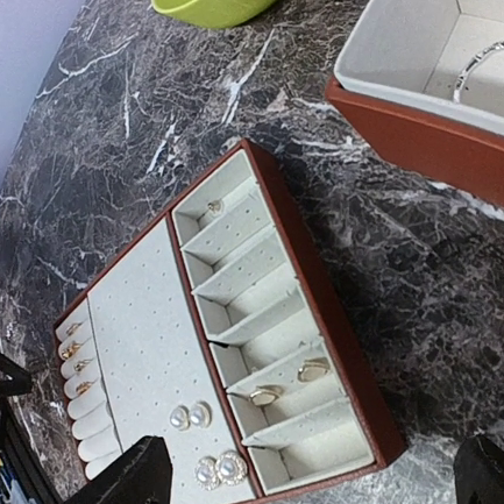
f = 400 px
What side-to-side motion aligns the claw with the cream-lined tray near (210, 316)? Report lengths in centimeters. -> Probably 4.8 cm left.
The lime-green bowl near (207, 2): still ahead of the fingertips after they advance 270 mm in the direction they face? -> Nope.
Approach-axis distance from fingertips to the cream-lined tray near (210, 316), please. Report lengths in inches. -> That'd be 3.5 in.
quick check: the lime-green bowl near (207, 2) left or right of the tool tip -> Hmm, left.
